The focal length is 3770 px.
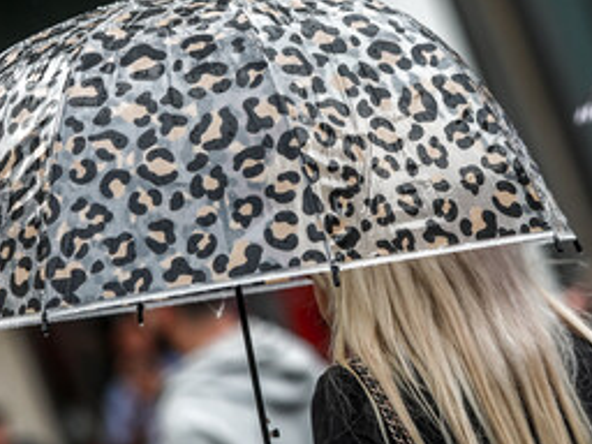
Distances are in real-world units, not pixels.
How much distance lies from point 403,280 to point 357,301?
0.25 ft

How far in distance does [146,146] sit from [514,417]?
702 millimetres

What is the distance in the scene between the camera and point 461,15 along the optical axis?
61.8 ft

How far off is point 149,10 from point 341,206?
2.13ft

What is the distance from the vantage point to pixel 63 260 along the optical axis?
526 centimetres

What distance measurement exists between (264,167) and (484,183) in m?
0.41

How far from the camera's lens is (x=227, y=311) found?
567 inches

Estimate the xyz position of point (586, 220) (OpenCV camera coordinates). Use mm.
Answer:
(1513, -6, 19650)

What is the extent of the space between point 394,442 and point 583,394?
459mm

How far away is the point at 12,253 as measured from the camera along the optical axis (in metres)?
5.40

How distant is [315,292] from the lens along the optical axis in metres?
5.99

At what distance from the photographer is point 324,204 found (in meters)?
5.19

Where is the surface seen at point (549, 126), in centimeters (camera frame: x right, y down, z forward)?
(132, -50, 1970)

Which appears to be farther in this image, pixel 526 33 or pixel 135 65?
pixel 526 33

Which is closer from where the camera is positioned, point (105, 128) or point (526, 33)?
point (105, 128)

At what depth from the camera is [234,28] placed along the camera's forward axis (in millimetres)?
5514

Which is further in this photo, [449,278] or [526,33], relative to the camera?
[526,33]

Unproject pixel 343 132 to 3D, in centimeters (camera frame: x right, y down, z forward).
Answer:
(7, -13, 537)

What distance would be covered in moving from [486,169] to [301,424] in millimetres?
4217

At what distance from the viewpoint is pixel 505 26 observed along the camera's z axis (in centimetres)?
1983

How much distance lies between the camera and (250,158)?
5.25 m
